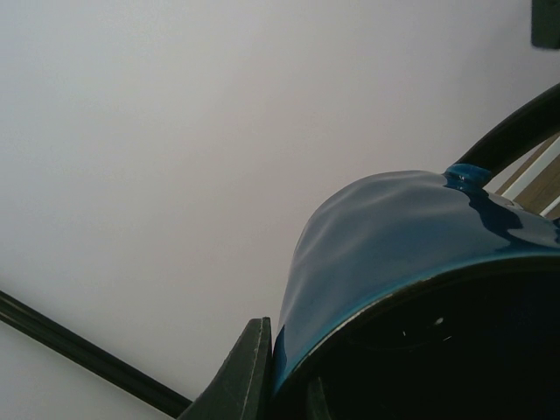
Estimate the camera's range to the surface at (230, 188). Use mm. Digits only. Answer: 516
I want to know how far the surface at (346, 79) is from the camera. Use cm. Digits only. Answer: 45.5
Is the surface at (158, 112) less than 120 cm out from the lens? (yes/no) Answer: Yes
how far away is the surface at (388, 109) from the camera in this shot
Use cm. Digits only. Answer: 46.5
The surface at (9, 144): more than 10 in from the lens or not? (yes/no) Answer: Yes
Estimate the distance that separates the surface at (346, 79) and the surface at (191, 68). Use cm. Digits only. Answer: 20.9
